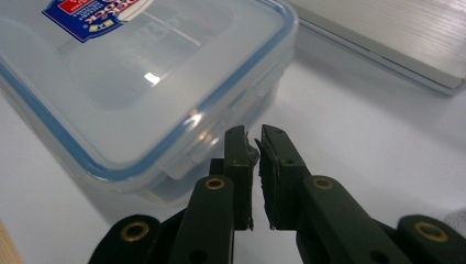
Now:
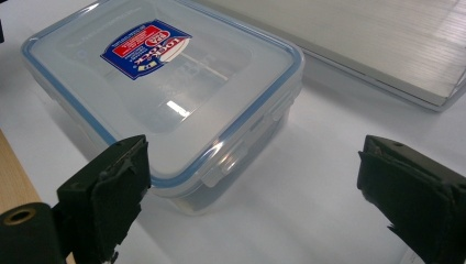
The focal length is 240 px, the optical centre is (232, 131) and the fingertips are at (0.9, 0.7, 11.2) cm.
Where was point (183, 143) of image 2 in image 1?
[144, 123]
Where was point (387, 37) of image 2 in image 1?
[397, 8]
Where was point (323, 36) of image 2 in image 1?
[320, 1]
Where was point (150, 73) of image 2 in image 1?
[104, 34]
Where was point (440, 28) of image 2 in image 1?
out of view
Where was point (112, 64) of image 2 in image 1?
[56, 22]
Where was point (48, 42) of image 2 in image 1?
out of view
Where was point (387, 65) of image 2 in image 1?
[396, 40]
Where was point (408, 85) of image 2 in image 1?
[418, 63]
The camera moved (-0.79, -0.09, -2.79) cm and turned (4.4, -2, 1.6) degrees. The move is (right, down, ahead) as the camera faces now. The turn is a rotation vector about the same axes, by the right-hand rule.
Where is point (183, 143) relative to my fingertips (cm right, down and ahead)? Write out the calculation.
In image 1: (144, 123)
Lens distortion: small
Corrected for the turn = (144, 123) rotated by (-4.4, 2, -1.6) degrees = (153, 144)
Shift in x = 153 - 183 = -30 px
Pixels from centre = 153 - 232 = -79 px
Depth = (focal length * move right - pixels from centre * move ahead) / shift = (240 * (-0.79) - (-79) * (-2.79)) / (-30) = (-189.6 - 220.41) / (-30) = -410.01 / (-30) = 13.7 cm
Right of the camera = (x - centre x) * depth / focal length = (183 - 232) * 13.7 / 240 = -2.8 cm
Down from the camera = (y - centre y) * depth / focal length = (143 - 131) * 13.7 / 240 = 0.7 cm
From the fingertips = (right, down, depth) - fingertips = (-2.8, 0.7, 13.7) - (0.9, 0.7, 11.2) = (-3.7, 0.0, 2.5) cm
Would closing now pinch that exact spot? no
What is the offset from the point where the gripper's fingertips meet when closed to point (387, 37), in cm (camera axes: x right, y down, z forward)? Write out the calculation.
In image 1: (397, 8)
Lens distortion: small
Corrected for the turn = (397, 8) rotated by (-4.4, 2, -1.6) degrees = (400, 23)
Shift in y = 23 - 37 = -14 px
Pixels from centre = 23 - 131 = -108 px
Depth = (focal length * move down - pixels from centre * move ahead) / shift = (240 * (-0.09) - (-108) * (-2.79)) / (-14) = (-21.6 - 301.32) / (-14) = -322.92 / (-14) = 23.1 cm
Right of the camera ≈ 15.1 cm
Down from the camera ≈ -9.1 cm
From the fingertips = (right, down, depth) - fingertips = (15.1, -9.1, 23.1) - (0.9, 0.7, 11.2) = (14.2, -9.8, 11.9) cm
Would closing now pinch that exact spot? no
